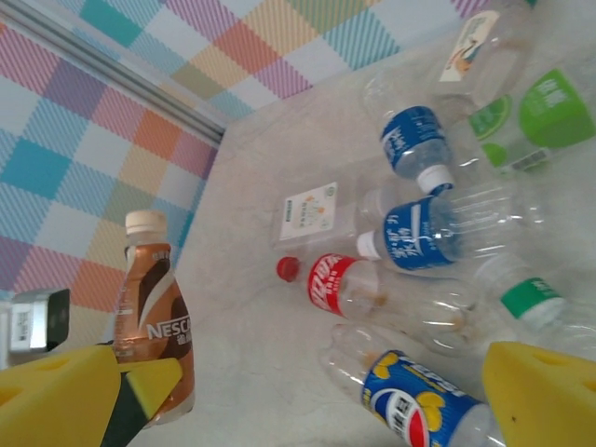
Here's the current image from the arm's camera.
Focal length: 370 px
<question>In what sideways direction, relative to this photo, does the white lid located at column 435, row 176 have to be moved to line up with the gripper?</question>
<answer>Left</answer>
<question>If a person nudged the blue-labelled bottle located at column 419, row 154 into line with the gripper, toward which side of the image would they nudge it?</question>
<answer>Left</answer>
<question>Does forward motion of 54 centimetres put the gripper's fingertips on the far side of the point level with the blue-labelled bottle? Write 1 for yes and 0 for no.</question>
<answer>1</answer>
